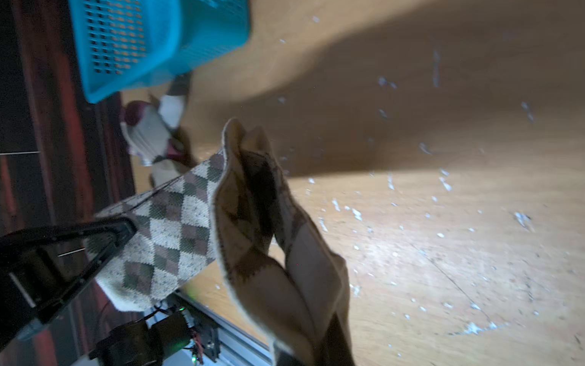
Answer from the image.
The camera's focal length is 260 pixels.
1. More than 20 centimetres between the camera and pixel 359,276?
Yes
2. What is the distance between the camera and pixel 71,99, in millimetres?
~623 millimetres
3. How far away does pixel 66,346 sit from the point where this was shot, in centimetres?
~64.2 centimetres
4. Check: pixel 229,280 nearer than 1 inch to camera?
No
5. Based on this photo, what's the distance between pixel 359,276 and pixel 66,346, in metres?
~0.768 metres
